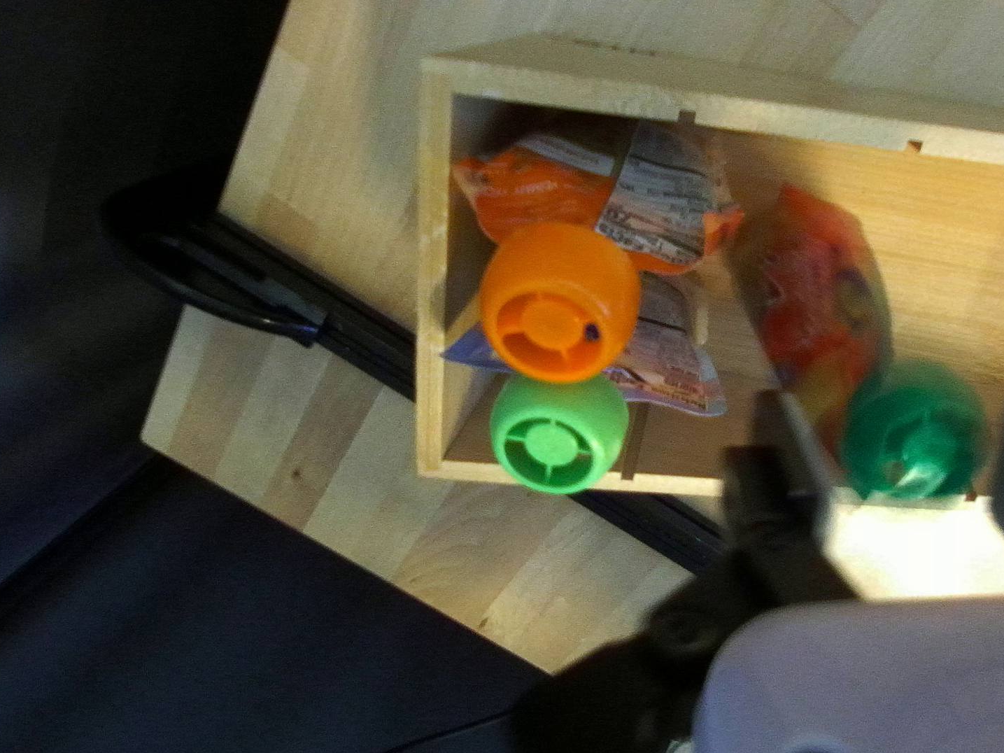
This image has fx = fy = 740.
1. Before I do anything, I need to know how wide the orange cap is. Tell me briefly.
Maybe 3.2cm.
